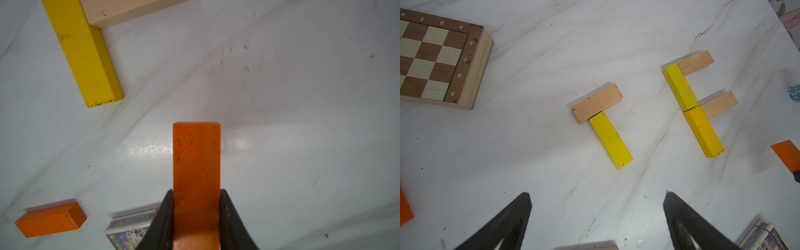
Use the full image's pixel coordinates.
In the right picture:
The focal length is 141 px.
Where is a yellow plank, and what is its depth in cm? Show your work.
Pixel: (610, 140)
Edges: (596, 115), (626, 165)
Size in pixels = sqrt((626 - 596)^2 + (165 - 115)^2) = 58 px
Actual size ≈ 8.9 cm
Depth = focal length * actual size / size in pixels = 141 * 8.9 / 58 = 21.6 cm
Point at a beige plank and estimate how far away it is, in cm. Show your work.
Pixel: (596, 103)
Edges: (574, 116), (618, 89)
Size in pixels = sqrt((618 - 574)^2 + (116 - 89)^2) = 52 px
Actual size ≈ 8.9 cm
Depth = focal length * actual size / size in pixels = 141 * 8.9 / 52 = 24.1 cm
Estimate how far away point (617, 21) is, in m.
0.298
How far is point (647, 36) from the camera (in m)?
0.302
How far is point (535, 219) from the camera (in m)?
0.198
